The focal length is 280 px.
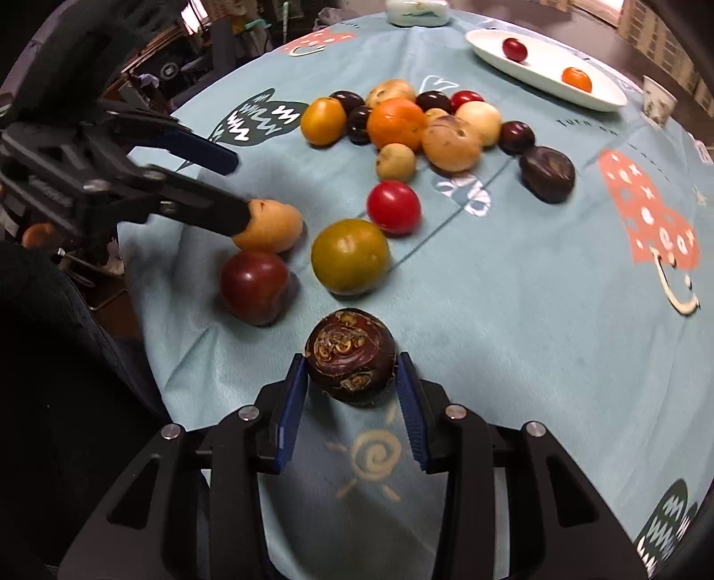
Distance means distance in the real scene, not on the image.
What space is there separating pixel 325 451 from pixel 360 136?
8.30 inches

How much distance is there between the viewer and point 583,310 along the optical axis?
11.9 centimetres

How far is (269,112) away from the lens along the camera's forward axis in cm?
24.3

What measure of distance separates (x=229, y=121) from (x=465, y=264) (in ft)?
1.025

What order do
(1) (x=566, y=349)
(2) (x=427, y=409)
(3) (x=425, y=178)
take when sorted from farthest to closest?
(3) (x=425, y=178) → (1) (x=566, y=349) → (2) (x=427, y=409)

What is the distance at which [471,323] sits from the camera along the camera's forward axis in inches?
5.17

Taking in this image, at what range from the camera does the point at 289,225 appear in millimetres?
149

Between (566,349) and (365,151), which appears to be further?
(365,151)

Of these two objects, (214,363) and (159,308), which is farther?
(159,308)

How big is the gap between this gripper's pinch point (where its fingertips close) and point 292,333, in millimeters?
40

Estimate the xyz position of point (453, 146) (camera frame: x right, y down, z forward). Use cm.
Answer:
(6.4, -9.3, 14.9)

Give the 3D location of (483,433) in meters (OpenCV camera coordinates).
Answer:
(0.037, 0.041, 0.065)

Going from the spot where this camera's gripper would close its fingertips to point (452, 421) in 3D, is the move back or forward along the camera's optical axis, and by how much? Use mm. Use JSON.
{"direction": "back", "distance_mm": 58}

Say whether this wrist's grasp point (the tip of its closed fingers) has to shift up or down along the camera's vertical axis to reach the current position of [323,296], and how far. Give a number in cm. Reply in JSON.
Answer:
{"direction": "up", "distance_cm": 3.4}

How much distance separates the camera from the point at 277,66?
318 millimetres

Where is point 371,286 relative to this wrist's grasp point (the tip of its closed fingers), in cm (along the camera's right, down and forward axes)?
(0.8, -3.9, 0.5)

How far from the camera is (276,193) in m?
0.190

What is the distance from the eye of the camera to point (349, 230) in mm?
126

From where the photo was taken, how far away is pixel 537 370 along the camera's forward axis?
0.114m

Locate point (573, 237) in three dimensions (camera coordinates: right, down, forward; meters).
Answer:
(0.146, -0.036, 0.137)

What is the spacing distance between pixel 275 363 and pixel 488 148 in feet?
0.708

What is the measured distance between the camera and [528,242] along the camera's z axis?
0.142 m

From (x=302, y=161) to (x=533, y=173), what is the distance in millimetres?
173

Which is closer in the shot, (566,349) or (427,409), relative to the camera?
(427,409)

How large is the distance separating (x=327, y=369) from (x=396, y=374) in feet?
0.100

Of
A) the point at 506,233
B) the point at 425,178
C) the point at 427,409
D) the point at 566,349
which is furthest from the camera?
the point at 425,178

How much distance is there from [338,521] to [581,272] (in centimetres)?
19.4
